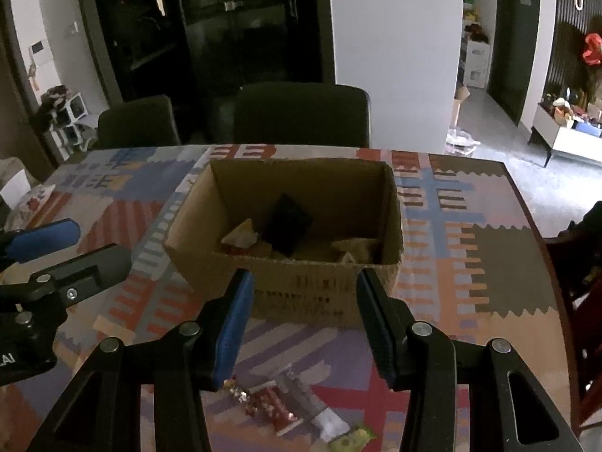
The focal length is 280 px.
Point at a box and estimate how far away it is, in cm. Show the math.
Pixel: (350, 197)
Endpoints: (278, 320), (289, 160)
Span in the image = sqrt((289 - 278)**2 + (320 - 160)**2) = 160 px
Actual span ~ 19.9 cm
Depth = focal length * actual span / span in the image = 280 * 19.9 / 160 = 34.8 cm
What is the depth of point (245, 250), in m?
0.41
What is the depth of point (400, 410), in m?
0.24
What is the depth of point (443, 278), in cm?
36.1
